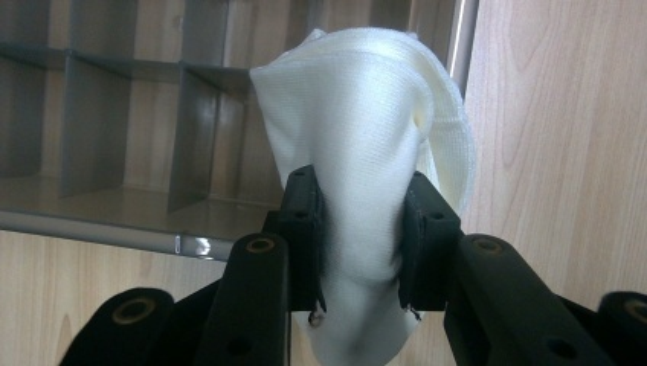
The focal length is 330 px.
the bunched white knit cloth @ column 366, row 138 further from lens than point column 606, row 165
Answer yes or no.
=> No.
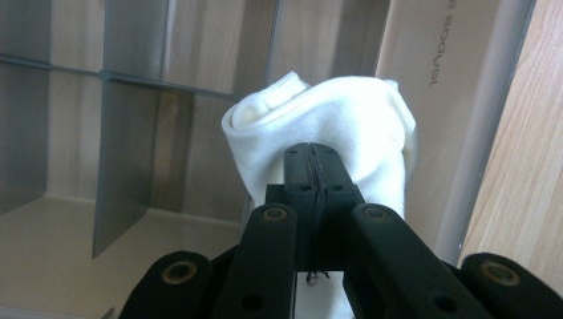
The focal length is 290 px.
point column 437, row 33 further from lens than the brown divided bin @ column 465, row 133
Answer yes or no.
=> Yes.
